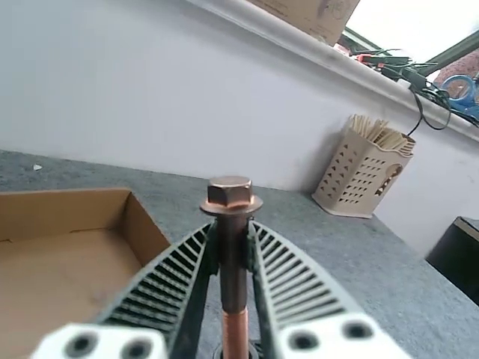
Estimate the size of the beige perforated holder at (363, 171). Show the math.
True size ≈ 14.9 cm
Opposite edges: (340, 215), (378, 145)
Apparent size = sqrt((378 - 340)^2 + (215 - 145)^2) = 80 px
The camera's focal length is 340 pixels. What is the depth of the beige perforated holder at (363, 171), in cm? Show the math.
Depth = focal length * true size / apparent size = 340 * 14.9 / 80 = 63.3 cm
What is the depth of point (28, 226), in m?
0.30
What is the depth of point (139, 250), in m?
0.34
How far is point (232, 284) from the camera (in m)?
0.12
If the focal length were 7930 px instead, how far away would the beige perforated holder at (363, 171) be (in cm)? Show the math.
Depth = focal length * true size / apparent size = 7930 * 14.9 / 80 = 1477.0 cm
